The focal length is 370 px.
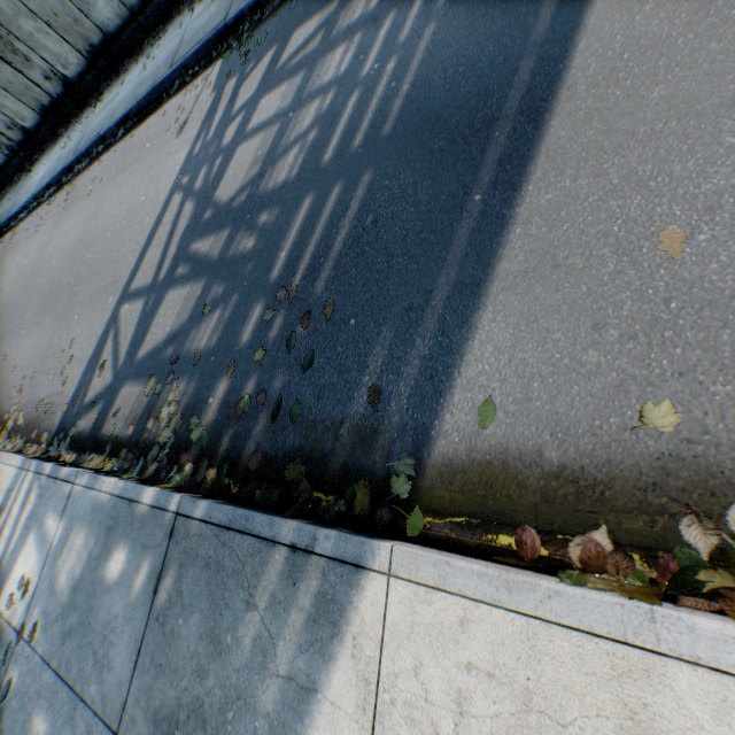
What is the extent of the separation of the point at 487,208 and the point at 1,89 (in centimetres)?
1730

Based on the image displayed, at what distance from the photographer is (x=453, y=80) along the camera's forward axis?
302 centimetres

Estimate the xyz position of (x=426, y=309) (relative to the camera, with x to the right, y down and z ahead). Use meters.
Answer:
(0.39, -0.38, 2.42)

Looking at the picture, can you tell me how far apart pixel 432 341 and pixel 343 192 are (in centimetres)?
185

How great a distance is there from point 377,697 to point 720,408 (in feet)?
6.26

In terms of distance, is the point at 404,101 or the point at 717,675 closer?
the point at 717,675

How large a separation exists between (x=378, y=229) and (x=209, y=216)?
2.85m

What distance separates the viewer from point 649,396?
1626 millimetres

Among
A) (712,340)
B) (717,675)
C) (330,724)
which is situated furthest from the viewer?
(330,724)

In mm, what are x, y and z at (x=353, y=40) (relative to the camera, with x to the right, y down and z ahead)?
(-163, -3699, 4160)

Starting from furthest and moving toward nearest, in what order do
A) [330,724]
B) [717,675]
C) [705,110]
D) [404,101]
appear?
[404,101], [705,110], [330,724], [717,675]

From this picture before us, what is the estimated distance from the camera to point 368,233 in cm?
296

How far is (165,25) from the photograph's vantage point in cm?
923

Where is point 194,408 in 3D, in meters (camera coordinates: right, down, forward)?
(-1.63, 0.38, 3.46)

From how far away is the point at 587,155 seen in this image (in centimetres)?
216

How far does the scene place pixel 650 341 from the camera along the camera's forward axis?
169 cm

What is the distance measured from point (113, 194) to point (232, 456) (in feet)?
24.3

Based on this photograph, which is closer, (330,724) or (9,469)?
(330,724)

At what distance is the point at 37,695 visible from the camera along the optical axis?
2975mm

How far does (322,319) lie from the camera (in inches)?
115

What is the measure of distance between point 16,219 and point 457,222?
1740cm

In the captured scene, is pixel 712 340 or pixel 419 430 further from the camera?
pixel 419 430

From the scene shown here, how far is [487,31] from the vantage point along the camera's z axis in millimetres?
2992
